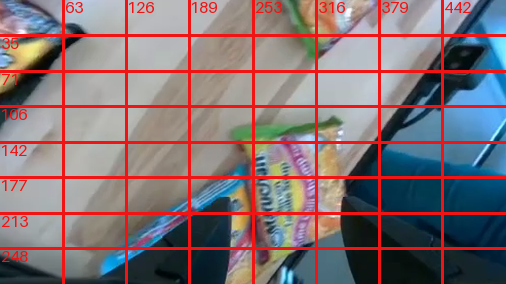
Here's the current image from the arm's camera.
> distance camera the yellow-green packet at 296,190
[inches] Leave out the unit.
12.6
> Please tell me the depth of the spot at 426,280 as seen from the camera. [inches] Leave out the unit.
2.4
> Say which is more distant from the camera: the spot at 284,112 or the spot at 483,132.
spot at 483,132
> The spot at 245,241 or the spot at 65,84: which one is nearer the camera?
spot at 65,84
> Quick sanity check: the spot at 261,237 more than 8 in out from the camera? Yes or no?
yes
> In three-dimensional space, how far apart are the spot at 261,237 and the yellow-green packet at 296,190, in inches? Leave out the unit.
2.3
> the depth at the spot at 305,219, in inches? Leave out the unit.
13.1
